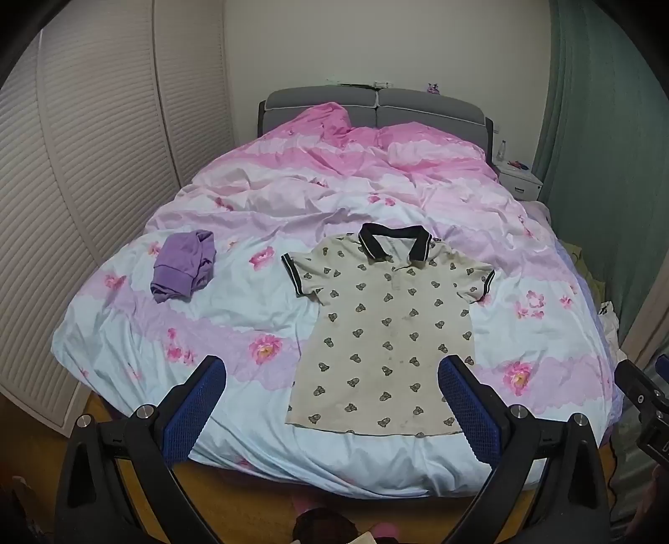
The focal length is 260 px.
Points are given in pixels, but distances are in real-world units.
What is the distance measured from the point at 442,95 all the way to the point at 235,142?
2016 millimetres

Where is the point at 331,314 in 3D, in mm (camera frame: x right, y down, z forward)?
(-1, 61, 544)

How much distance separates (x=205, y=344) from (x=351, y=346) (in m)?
0.317

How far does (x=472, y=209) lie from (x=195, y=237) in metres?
0.837

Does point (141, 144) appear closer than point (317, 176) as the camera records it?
No

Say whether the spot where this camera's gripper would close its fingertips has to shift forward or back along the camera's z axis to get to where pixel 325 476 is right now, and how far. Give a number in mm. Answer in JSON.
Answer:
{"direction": "forward", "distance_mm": 212}

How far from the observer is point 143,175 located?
120.8 centimetres

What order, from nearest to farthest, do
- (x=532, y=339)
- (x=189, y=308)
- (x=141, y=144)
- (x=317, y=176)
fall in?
(x=532, y=339)
(x=189, y=308)
(x=317, y=176)
(x=141, y=144)

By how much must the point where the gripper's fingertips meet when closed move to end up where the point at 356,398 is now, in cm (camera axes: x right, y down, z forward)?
(4.5, 16.8, 30.0)

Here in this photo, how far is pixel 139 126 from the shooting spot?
3.383ft

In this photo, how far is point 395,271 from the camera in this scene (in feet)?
1.992

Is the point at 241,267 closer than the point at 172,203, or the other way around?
the point at 241,267

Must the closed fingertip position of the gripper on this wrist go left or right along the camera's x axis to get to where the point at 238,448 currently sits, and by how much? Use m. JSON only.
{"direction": "left", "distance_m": 0.163}

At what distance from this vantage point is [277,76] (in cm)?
169.4

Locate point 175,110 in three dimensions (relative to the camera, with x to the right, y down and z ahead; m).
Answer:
(-1.119, -1.251, 1.274)

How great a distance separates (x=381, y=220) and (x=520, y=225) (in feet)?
1.571

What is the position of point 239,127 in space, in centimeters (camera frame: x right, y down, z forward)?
(-91.2, -155.2, 208.3)

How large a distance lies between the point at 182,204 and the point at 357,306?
781mm

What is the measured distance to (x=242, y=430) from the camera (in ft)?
1.254

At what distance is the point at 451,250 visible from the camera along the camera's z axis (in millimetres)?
612

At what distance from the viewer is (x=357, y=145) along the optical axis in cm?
107.2

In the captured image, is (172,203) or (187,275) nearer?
(187,275)

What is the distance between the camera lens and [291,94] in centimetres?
164.3

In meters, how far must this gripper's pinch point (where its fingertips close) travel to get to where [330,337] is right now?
0.398

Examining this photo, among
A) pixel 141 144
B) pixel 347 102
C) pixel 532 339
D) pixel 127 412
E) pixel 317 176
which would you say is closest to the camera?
pixel 127 412

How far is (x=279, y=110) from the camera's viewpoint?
66.20 inches

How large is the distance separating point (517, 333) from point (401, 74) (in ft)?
6.997
